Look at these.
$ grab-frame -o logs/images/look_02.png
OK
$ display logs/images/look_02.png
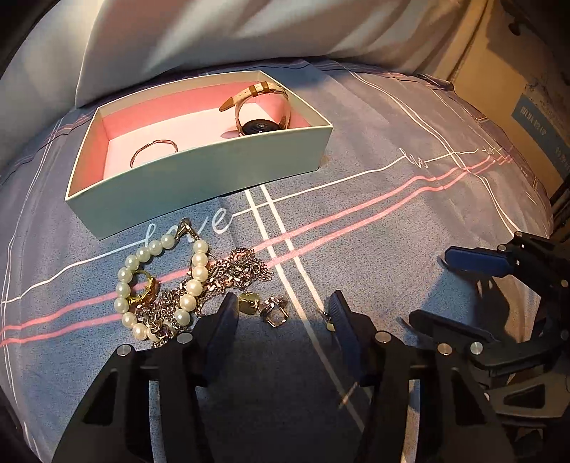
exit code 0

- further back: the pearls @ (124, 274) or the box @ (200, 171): the box
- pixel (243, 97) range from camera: 161mm
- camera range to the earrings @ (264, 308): 125mm
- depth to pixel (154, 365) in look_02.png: 63mm
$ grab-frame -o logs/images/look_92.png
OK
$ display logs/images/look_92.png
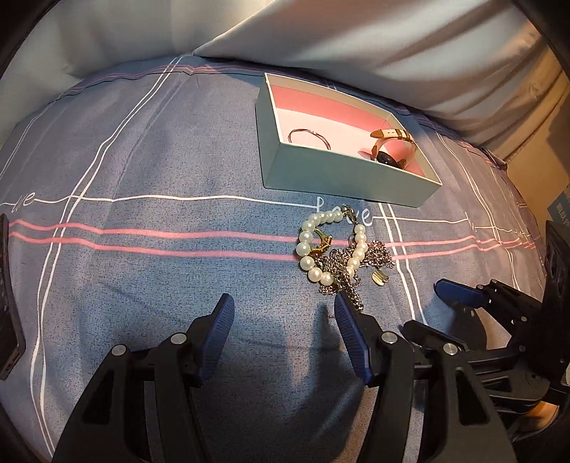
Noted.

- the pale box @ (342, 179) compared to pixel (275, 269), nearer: pixel (275, 269)
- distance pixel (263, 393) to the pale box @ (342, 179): 172mm
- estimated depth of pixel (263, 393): 100mm
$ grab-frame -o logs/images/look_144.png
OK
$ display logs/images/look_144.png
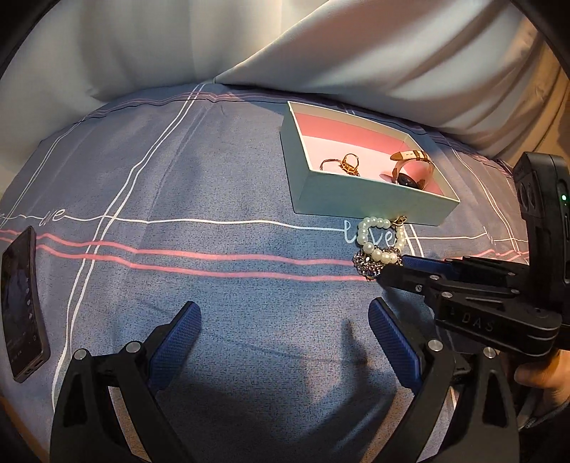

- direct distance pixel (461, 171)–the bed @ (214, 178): 475mm
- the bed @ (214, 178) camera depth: 205mm
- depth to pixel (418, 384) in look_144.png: 53mm
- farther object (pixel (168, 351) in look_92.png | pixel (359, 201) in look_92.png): pixel (359, 201) in look_92.png
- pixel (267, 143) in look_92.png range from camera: 170mm
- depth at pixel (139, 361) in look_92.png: 61mm
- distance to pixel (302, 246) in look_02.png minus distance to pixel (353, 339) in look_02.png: 70mm
